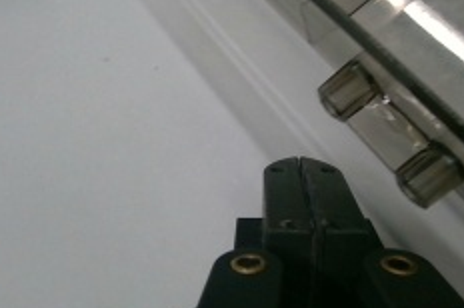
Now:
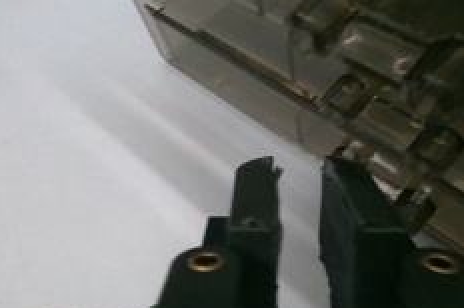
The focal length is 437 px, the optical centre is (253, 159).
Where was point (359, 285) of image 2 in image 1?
on the gripper
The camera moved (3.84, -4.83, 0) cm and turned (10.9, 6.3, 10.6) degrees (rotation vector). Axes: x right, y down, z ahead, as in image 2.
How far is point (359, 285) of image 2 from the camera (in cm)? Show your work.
Same point in image 1: it moves with the camera, so can't triangulate
Depth by eye: about 7.0 cm
